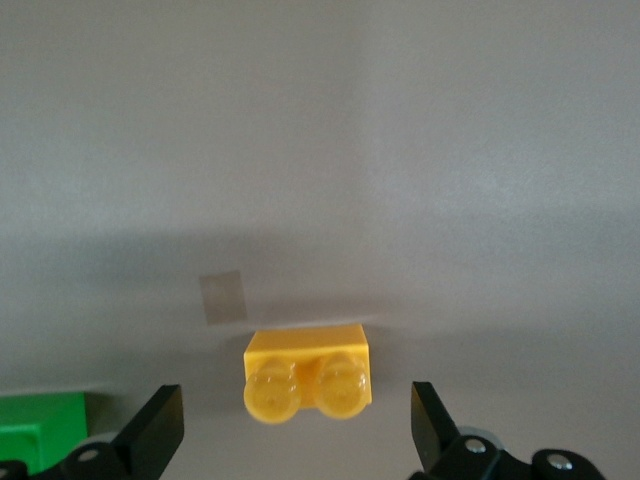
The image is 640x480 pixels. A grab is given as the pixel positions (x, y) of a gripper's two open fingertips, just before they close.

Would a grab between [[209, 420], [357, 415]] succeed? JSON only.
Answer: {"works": false, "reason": "slips"}

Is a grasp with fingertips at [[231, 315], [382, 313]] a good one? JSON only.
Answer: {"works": false, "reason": "misses"}

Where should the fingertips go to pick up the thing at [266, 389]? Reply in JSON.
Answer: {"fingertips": [[307, 321], [311, 415]]}

